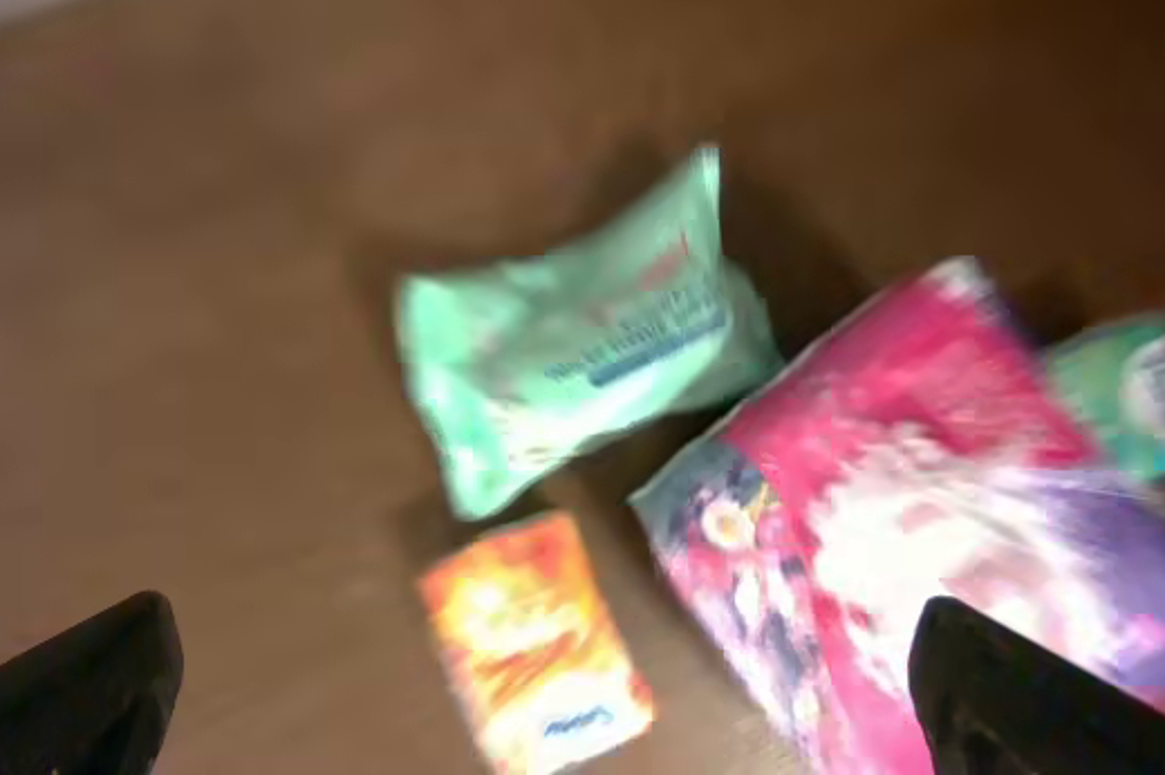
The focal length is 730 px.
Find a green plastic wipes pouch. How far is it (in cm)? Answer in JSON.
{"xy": [1123, 372], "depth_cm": 23.1}
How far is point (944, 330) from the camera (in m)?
0.193
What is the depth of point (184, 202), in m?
0.261
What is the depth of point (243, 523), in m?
0.252
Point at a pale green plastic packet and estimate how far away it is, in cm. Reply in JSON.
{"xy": [572, 341], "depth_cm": 22.5}
